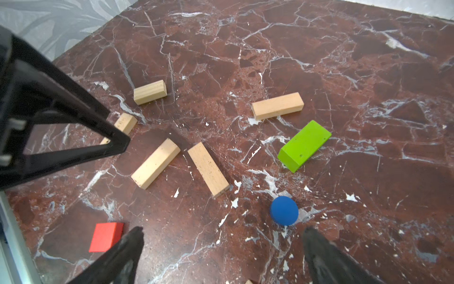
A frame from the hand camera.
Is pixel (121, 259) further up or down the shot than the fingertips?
down
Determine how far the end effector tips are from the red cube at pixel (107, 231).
189 millimetres
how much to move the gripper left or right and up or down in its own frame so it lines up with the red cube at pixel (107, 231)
143 millimetres left, 99 millimetres down
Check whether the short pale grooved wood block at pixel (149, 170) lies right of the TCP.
no
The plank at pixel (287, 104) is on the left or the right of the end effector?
right
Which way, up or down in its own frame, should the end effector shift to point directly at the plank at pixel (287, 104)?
up
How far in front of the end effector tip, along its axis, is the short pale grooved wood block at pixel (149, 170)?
131 millimetres
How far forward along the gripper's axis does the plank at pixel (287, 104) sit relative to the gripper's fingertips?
187 millimetres
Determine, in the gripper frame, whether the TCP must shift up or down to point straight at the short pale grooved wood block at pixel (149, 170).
down
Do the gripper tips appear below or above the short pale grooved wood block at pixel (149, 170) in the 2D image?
below
